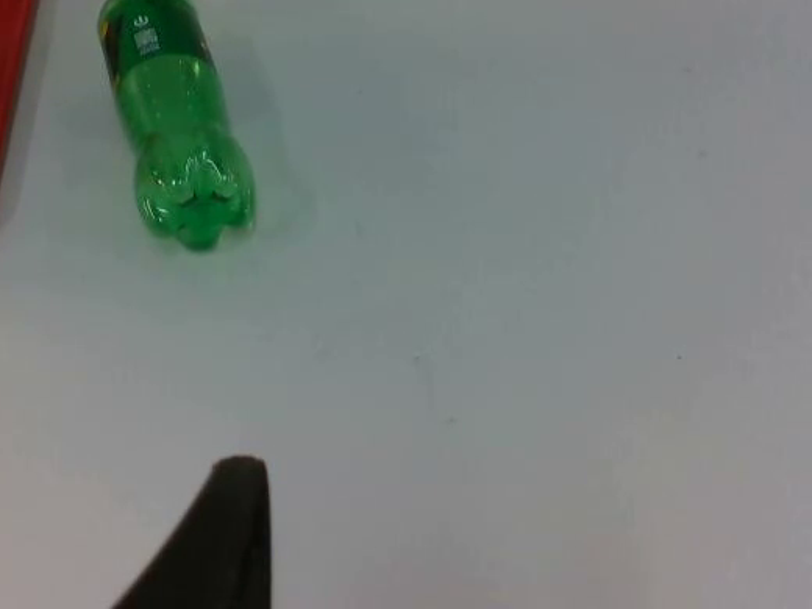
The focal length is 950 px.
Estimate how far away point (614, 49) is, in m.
0.61
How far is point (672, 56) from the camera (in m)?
0.60
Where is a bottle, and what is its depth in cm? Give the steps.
Position in the image: (192, 170)
Edges: (119, 110), (217, 77)
Size in pixels = √((217 − 119)² + (110 − 77)²) = 103 px
Actual size ≈ 5.6 cm
Depth = focal length × actual size / size in pixels = 950 × 5.6 / 103 = 51.7 cm
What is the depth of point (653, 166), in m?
0.54
